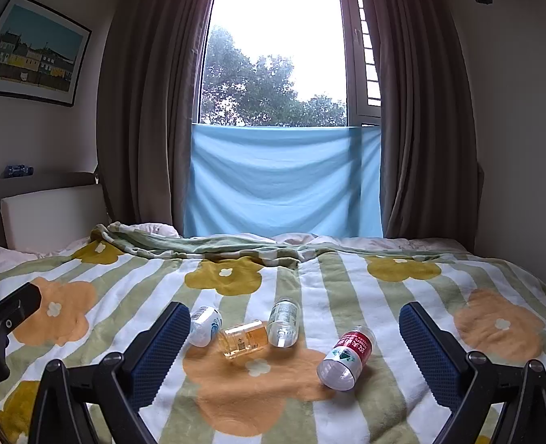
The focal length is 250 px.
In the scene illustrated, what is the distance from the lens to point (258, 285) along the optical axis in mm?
697

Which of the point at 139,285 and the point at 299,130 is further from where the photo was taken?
the point at 299,130

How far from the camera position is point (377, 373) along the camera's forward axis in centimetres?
33.6

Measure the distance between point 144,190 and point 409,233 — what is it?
1.365 m

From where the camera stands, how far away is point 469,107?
3.024ft

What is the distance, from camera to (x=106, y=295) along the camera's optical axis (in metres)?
0.560

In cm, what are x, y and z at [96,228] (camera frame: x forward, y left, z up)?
(84.6, 73.9, -1.9)

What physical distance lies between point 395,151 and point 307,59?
29.08 inches

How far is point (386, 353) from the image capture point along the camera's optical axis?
387 millimetres

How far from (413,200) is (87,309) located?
1.386 metres

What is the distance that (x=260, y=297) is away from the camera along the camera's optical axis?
0.639 m

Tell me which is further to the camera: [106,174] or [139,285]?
[106,174]

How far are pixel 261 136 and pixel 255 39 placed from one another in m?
0.648

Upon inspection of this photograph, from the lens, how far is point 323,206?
1327mm

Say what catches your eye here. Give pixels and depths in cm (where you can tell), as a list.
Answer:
- striped flower blanket (252, 402): 29.8 cm
- amber cup (244, 338): 40.6 cm
- blue cloth (285, 180): 131.4 cm
- clear cup (284, 321)
- white-blue cup (205, 325): 43.9 cm
- red-labelled cup (345, 357): 31.8 cm

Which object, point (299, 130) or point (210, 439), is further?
point (299, 130)

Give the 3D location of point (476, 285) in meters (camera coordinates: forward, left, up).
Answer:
(0.499, -0.560, -0.170)

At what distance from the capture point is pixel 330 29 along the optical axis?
1163 millimetres
